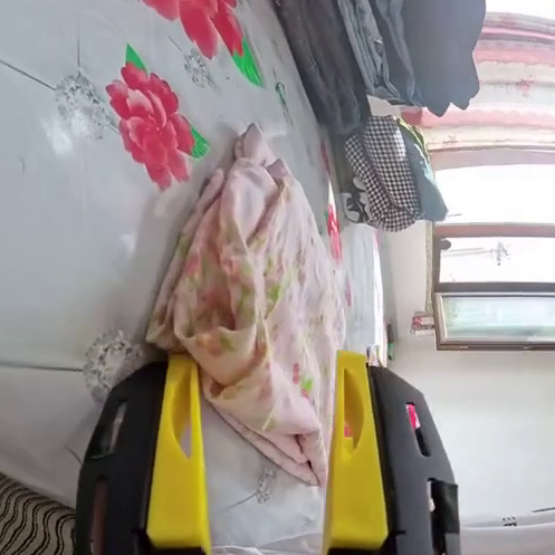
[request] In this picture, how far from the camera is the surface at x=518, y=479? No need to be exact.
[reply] 147 centimetres
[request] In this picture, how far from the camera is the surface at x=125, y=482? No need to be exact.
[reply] 6 centimetres
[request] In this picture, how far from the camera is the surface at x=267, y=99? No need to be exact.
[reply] 36 centimetres
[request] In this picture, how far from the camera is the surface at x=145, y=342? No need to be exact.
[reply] 14 centimetres
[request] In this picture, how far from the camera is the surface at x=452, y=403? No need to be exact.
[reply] 209 centimetres
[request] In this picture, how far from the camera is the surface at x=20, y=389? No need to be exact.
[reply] 8 centimetres
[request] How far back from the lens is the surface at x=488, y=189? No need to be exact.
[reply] 189 centimetres
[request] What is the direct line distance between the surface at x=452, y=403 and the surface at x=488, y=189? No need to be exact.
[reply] 161 centimetres
